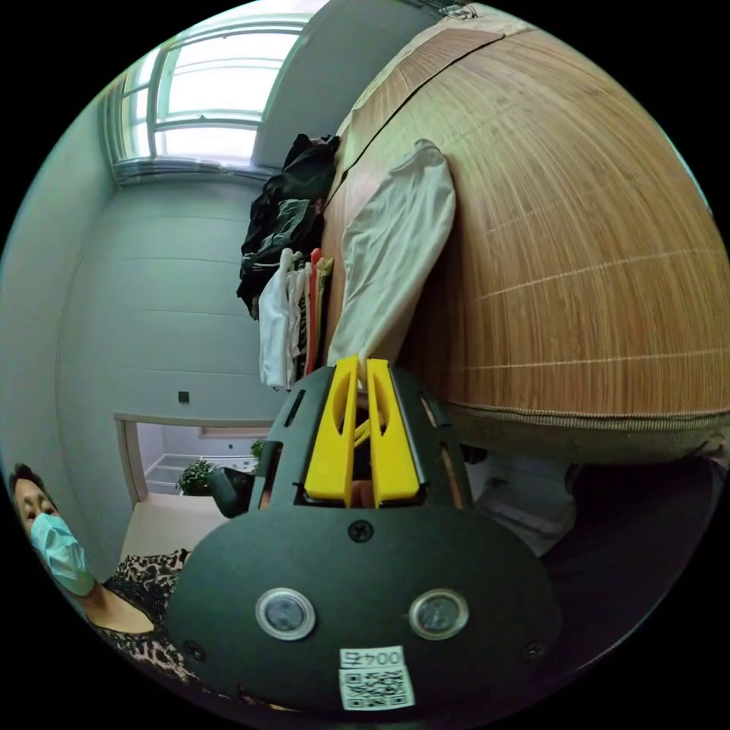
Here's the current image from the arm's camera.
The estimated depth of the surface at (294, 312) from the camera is 22.3 inches.
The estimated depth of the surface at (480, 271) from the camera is 7.6 inches.
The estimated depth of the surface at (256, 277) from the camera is 39.9 inches.
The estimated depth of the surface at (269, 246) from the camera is 32.8 inches.
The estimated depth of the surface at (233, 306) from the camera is 72.9 inches.
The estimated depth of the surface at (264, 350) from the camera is 28.1 inches.
